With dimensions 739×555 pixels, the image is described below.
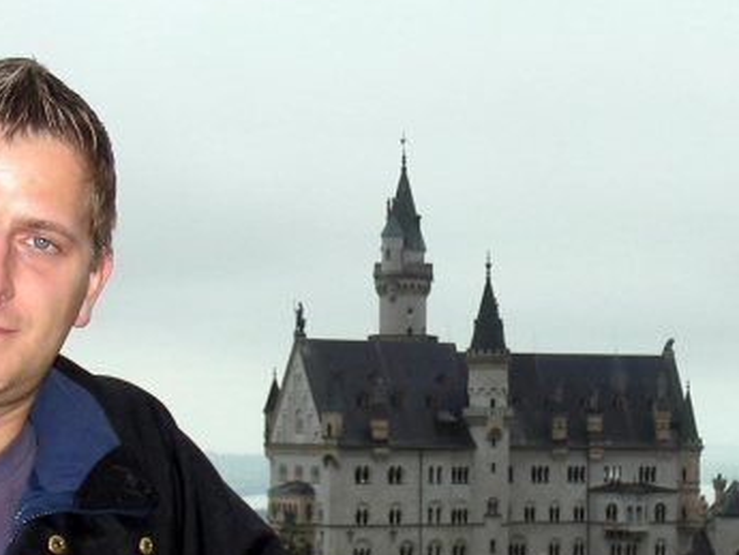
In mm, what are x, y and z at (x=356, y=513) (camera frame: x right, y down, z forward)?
(-454, 8325, 60847)

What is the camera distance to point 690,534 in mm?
64911

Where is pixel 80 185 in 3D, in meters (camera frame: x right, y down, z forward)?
(-0.56, -0.18, 3.35)

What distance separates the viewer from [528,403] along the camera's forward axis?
65.7 metres

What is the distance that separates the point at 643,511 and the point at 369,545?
11096 millimetres

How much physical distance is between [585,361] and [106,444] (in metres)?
65.6

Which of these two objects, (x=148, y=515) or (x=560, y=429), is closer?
(x=148, y=515)

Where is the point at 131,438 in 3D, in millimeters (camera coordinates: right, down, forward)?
(-501, 339, 3644)

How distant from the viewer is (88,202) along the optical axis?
3.38 m

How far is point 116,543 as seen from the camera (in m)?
3.34

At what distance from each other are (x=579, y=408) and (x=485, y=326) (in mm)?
5494

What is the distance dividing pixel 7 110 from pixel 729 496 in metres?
63.7

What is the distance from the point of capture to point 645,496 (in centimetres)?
6493

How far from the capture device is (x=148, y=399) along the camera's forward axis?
379 centimetres

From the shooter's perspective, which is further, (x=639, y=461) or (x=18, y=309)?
(x=639, y=461)

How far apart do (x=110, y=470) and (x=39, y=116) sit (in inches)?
28.1

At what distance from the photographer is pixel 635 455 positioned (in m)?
65.7

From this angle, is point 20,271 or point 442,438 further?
point 442,438

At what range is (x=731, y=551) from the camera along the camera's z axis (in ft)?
207

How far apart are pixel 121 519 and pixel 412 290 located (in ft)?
223

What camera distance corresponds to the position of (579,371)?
222 feet
